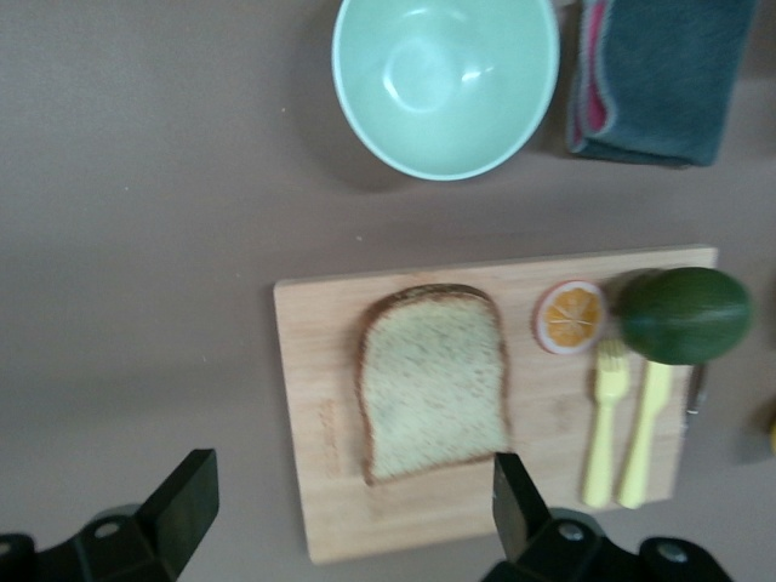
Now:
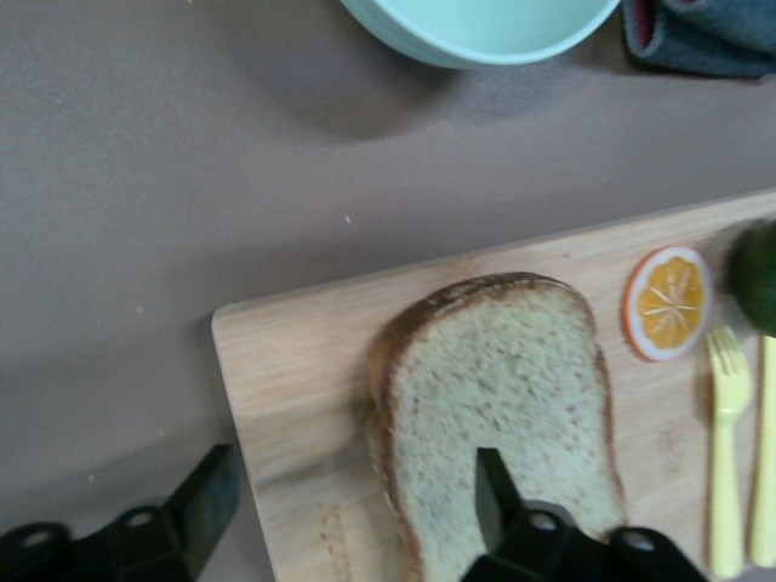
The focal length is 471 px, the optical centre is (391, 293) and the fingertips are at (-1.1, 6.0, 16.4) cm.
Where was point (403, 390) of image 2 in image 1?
[371, 343]
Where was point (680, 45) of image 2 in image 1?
[602, 148]
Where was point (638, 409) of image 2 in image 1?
[539, 382]
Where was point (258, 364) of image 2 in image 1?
[296, 315]
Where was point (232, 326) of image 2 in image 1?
[284, 293]
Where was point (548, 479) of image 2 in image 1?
[459, 411]
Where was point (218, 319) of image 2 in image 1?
[277, 287]
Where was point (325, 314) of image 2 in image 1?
[336, 293]
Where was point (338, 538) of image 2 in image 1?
[329, 419]
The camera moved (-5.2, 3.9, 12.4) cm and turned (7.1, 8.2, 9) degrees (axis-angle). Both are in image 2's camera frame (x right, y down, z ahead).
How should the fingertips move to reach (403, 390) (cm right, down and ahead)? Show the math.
Match in image 1: (371, 343)
Lens distortion: small
Without the rotation = (371, 343) rotated by (-7.1, -8.2, -9) degrees = (315, 412)
Parallax in x = 315 - 403 = -88 px
Pixels from centre = 315 - 391 = -76 px
Depth = (focal length · move right - pixels from centre · move ahead) / parallax = (471 · (-5.2) - (-76) · 12.4) / (-88) = (-2449.2 - (-942.4)) / (-88) = -1506.8 / (-88) = 17.1 cm
Right of the camera = (x - centre x) · depth / focal length = (403 - 391) · 17.1 / 471 = 0.4 cm
Down from the camera = (y - centre y) · depth / focal length = (390 - 293) · 17.1 / 471 = 3.5 cm
From the fingertips = (right, down, depth) - fingertips = (0.4, 3.5, 17.1) - (-1.1, 6.0, 16.4) = (1.5, -2.5, 0.7) cm
Between the fingers? no
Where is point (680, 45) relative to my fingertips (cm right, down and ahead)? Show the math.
Match in image 1: (602, 148)
Lens distortion: small
Without the rotation = (602, 148) rotated by (-7.1, -8.2, -9) degrees = (502, 192)
Parallax in x = 502 - 680 = -178 px
Pixels from centre = 502 - 391 = 111 px
Depth = (focal length · move right - pixels from centre · move ahead) / parallax = (471 · (-5.2) - 111 · 12.4) / (-178) = (-2449.2 - 1376.4) / (-178) = -3825.6 / (-178) = 21.5 cm
Right of the camera ≈ 13.4 cm
Down from the camera ≈ -11.5 cm
From the fingertips = (right, down, depth) - fingertips = (13.4, -11.5, 21.5) - (-1.1, 6.0, 16.4) = (14.5, -17.5, 5.1) cm
Between the fingers? no
